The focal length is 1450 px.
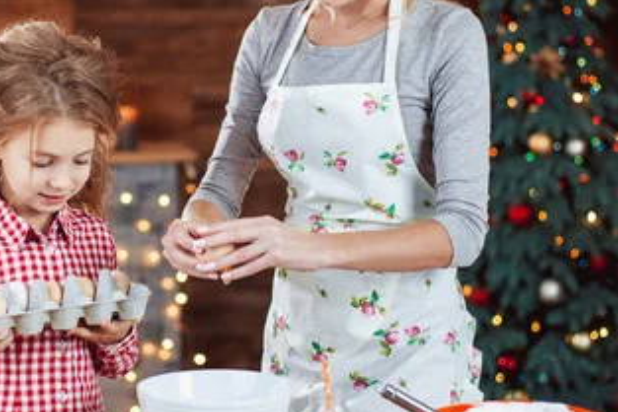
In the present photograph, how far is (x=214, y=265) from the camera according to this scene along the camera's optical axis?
2054 millimetres

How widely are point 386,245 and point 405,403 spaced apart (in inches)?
15.3

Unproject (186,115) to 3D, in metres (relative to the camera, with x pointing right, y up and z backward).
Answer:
(-0.43, 0.32, -5.04)

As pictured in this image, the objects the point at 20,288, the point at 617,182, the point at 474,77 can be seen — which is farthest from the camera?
the point at 617,182

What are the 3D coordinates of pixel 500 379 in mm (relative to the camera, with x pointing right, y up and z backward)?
(557, -507, -4301)

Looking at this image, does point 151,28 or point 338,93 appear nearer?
point 338,93

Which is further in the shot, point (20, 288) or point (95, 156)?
point (95, 156)

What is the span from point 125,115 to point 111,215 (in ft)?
1.07

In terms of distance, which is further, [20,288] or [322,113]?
[322,113]

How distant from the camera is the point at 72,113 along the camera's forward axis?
6.67 ft

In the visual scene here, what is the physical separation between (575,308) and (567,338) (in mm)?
105

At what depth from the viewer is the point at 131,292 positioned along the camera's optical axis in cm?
195

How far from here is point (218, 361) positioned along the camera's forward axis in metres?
5.12

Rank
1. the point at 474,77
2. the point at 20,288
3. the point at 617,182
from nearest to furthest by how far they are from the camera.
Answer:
the point at 20,288
the point at 474,77
the point at 617,182

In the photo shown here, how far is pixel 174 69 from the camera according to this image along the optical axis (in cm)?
502

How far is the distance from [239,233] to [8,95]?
382 millimetres

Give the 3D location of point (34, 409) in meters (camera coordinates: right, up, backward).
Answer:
(-0.38, -0.29, -2.02)

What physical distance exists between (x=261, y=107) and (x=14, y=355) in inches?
25.7

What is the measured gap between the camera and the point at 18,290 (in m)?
1.83

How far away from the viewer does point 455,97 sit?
7.19 feet

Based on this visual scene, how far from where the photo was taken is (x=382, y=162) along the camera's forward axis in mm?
2303

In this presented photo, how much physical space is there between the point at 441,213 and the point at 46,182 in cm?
58

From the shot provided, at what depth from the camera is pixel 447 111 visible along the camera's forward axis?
2.19 metres
